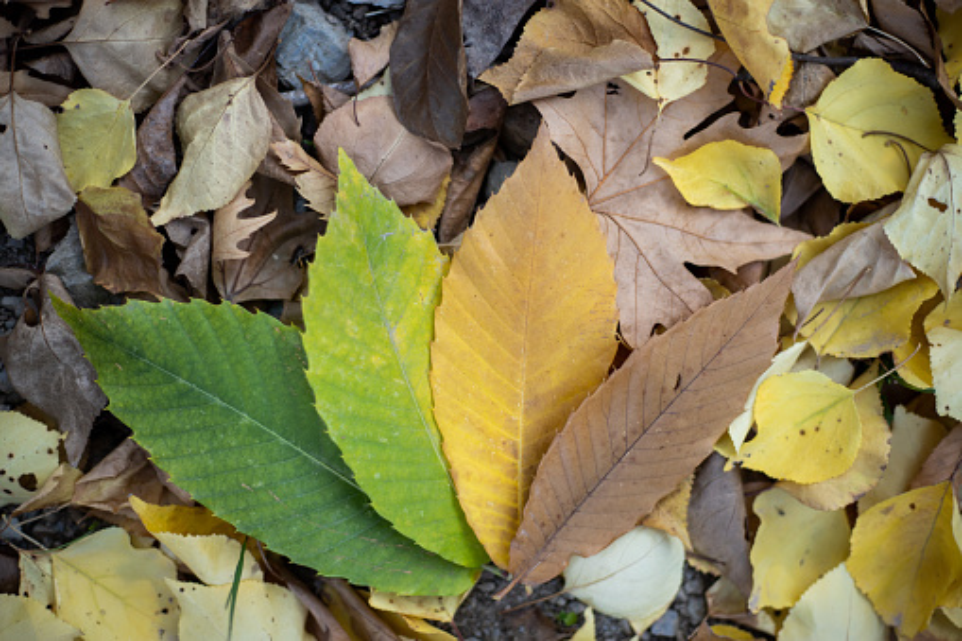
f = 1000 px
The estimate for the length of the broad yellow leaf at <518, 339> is 6in.
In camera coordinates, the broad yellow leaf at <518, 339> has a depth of 14in.
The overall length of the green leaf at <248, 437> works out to 7in.
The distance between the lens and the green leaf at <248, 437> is 14in.
